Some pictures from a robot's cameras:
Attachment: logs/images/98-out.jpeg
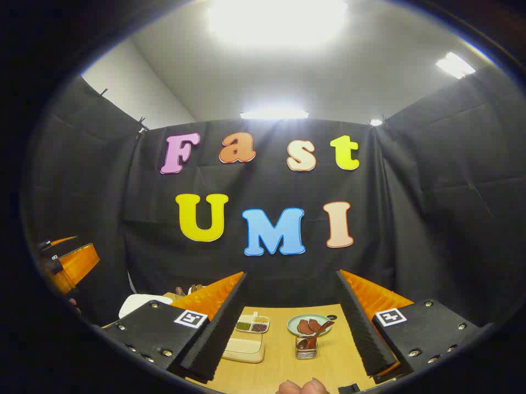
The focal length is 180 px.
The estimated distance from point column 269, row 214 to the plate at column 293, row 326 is 69cm.
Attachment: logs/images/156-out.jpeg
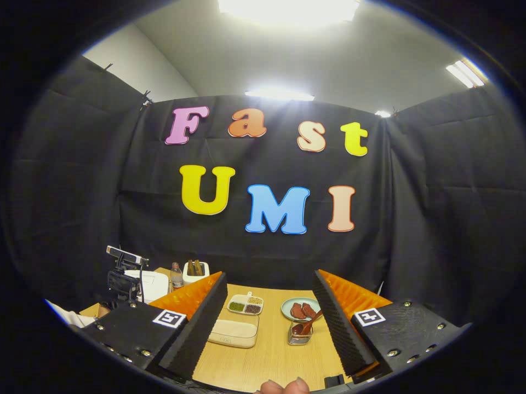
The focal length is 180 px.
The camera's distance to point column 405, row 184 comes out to 80cm.
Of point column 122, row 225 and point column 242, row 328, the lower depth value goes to point column 242, row 328.
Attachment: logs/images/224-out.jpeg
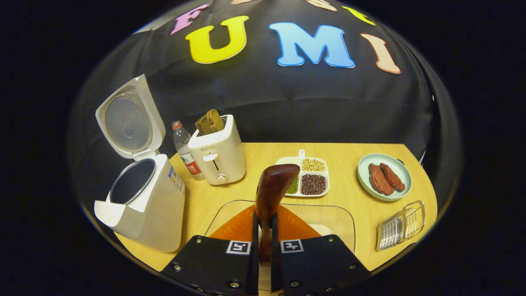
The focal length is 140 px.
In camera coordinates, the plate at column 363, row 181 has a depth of 27cm.
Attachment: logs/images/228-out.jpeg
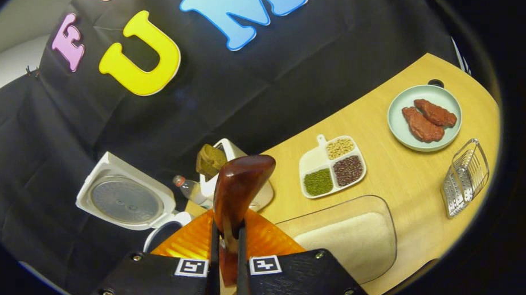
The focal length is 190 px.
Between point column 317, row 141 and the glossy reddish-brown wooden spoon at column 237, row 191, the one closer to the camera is the glossy reddish-brown wooden spoon at column 237, row 191.
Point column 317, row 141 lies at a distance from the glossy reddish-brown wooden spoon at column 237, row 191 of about 49cm.
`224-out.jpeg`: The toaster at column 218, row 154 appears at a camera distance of 30cm.
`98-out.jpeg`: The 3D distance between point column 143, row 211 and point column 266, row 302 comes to 101cm.
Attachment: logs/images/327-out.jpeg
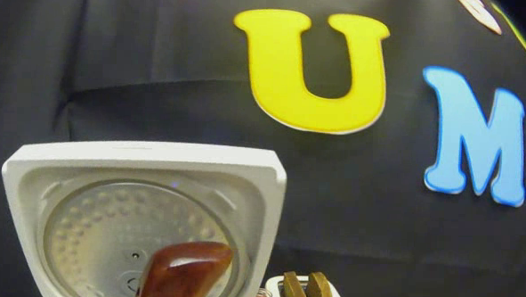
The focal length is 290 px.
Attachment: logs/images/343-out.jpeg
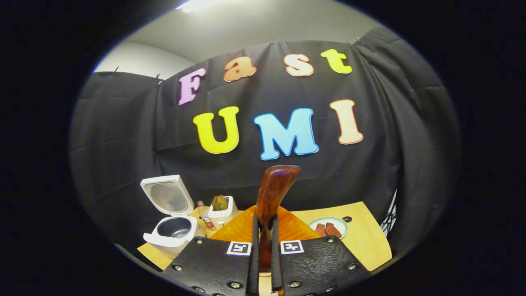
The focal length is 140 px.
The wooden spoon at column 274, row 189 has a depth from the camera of 9cm.
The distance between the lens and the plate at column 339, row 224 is 46cm.
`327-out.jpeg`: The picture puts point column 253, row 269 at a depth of 21cm.
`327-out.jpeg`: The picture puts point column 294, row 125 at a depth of 59cm.
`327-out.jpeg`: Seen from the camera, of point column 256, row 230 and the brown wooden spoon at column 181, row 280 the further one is point column 256, row 230.
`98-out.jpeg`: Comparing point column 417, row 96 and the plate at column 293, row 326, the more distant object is point column 417, row 96.
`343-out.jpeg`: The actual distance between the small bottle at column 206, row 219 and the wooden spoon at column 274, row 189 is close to 65cm.
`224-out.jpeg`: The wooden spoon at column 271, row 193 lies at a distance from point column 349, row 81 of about 59cm.
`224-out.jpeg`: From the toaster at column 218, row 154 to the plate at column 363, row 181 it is 39cm.
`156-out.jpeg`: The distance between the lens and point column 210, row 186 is 95cm.
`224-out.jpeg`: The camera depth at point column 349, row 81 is 39cm.
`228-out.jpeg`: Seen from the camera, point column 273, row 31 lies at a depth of 46cm.
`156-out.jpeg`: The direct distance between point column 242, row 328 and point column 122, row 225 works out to 102cm.
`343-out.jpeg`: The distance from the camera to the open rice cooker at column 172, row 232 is 41cm.
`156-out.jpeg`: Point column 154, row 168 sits 93cm from the camera.
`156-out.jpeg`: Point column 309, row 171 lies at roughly 99cm from the camera.
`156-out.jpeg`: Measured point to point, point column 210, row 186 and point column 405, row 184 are 117cm apart.
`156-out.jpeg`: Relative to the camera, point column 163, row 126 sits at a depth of 92cm.
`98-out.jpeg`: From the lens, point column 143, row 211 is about 95cm away.
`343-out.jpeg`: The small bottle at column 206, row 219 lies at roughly 54cm from the camera.
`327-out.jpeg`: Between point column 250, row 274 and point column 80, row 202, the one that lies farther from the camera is point column 250, row 274.
